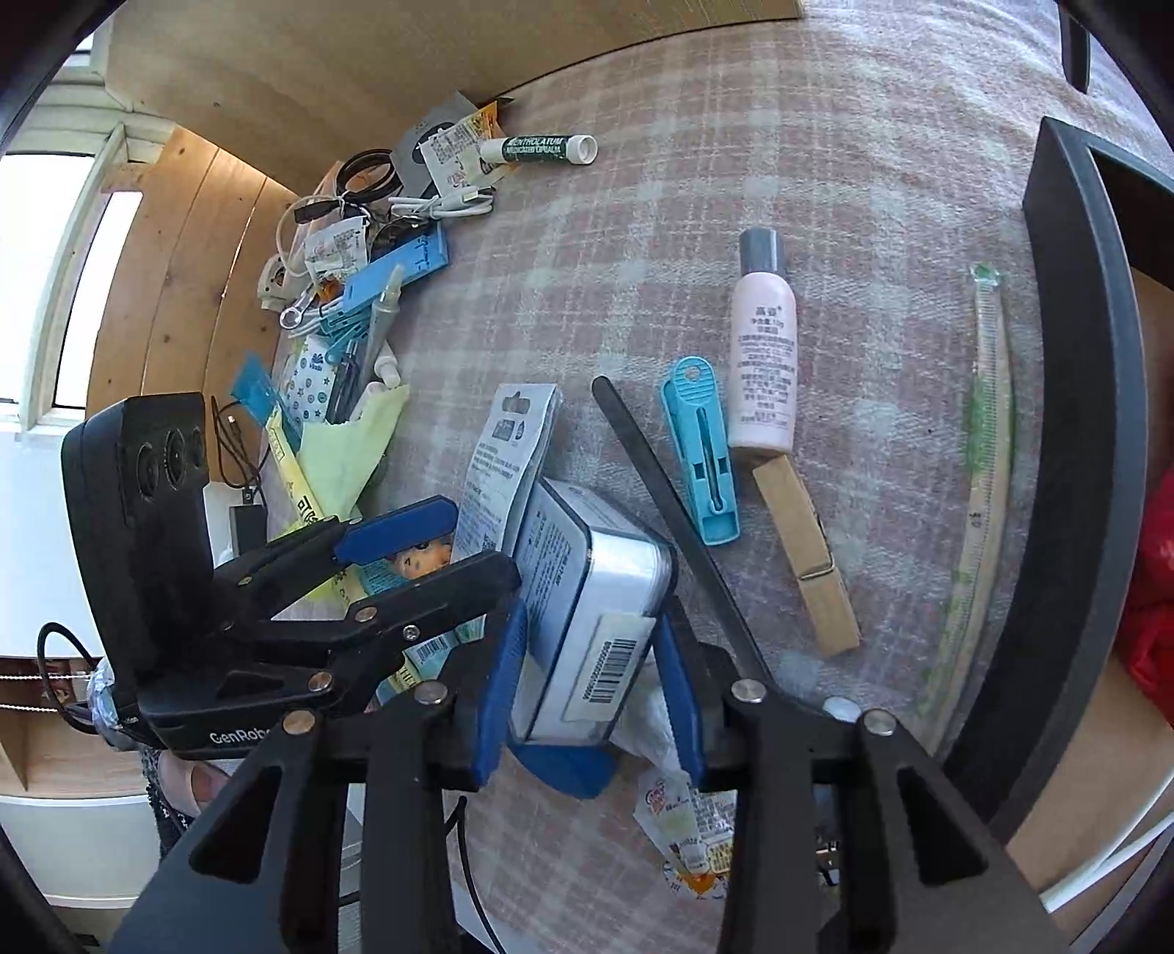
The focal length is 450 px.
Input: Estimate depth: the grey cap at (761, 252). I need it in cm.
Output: It's roughly 11.7cm from the lens.
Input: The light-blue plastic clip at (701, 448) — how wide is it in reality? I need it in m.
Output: Something like 0.014m.
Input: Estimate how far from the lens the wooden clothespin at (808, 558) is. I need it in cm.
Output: The camera is 11.2cm from the wooden clothespin at (808, 558).
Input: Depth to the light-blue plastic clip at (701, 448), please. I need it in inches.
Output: 4.9in from the camera.
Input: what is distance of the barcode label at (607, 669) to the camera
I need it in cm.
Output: Roughly 11.1cm from the viewpoint.
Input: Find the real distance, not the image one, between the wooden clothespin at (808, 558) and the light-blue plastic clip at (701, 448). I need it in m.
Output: Straight line: 0.043m.
